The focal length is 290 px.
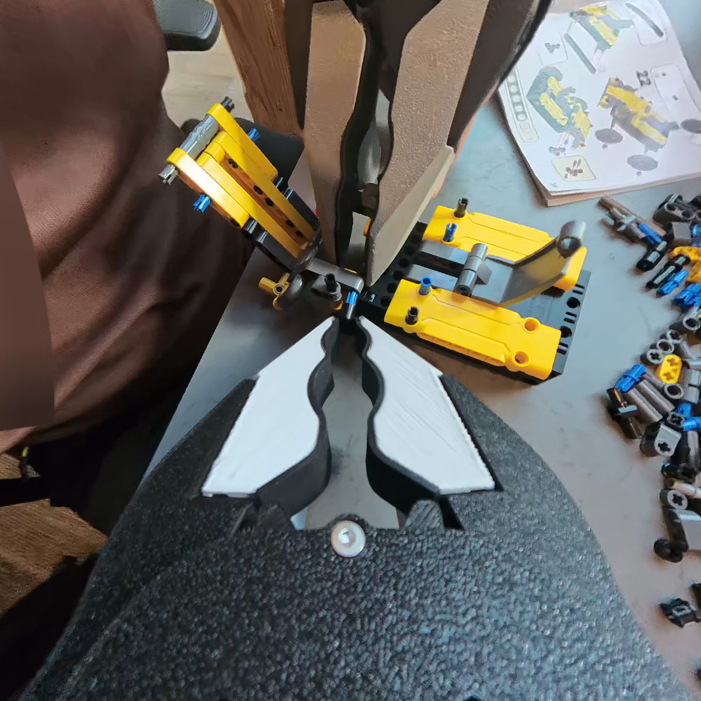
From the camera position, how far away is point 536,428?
0.144 m

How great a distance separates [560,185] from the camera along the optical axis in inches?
7.24

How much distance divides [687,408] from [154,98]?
1.212 feet

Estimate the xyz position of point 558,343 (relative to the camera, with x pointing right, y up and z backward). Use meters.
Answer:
(0.093, 0.003, -0.132)

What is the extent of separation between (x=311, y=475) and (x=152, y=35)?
0.297 metres

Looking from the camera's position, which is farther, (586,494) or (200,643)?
(586,494)

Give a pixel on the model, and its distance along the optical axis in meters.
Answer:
(474, 334), 0.128 meters

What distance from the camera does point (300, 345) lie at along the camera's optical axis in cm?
11.2

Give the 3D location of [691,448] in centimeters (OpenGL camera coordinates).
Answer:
(15.0, -4.3, -13.0)

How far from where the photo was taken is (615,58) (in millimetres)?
208

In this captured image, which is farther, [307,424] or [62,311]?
[62,311]

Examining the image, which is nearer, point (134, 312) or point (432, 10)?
point (432, 10)

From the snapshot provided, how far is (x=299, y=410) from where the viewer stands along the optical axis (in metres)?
0.083

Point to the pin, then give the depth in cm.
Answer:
(351, 299), 14.4 cm

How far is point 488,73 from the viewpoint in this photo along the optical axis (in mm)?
99

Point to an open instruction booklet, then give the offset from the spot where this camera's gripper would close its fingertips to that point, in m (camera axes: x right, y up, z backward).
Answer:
[607, 95], offset (0.179, 0.163, -0.051)

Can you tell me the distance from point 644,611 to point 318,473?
153 mm

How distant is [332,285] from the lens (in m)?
0.137

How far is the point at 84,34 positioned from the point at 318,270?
0.188m

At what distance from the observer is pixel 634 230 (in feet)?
0.550
